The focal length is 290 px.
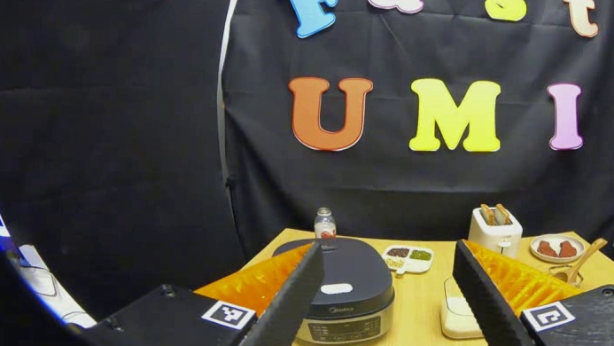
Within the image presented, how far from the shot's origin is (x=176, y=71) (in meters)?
0.847

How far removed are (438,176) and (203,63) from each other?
97.9cm

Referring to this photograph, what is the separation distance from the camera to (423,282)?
2.135ft

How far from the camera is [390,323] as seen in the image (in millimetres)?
436

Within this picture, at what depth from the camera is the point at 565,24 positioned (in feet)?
1.907

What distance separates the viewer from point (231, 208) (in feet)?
3.867

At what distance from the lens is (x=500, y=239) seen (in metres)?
0.577

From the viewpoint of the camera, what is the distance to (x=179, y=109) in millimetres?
898

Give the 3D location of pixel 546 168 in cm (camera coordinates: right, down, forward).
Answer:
(85.5, 2.0, 76.3)

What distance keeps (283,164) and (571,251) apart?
3.459ft

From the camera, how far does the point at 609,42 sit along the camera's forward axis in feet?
1.584

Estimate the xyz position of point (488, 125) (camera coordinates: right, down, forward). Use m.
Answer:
(0.634, -0.177, 0.832)

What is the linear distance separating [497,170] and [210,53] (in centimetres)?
117.9

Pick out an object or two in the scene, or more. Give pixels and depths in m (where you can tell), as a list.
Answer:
- chopstick holder (566, 277)
- dark rice cooker (343, 299): 0.381 m

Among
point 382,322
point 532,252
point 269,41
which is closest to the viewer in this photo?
point 382,322

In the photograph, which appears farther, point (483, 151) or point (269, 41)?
point (269, 41)

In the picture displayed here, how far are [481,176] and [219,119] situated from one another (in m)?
1.033

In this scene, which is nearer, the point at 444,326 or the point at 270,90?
the point at 444,326
